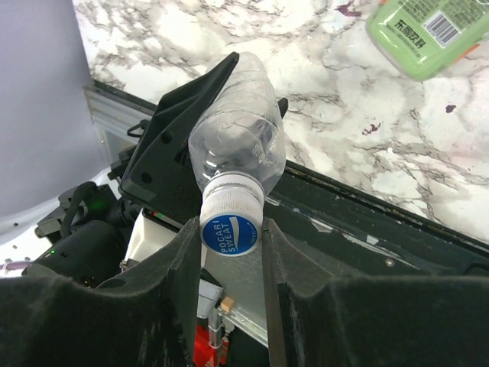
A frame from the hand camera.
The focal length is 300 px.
1. Any idea how wide the white cap is? A rough figure will do.
Somewhere near 28 mm.
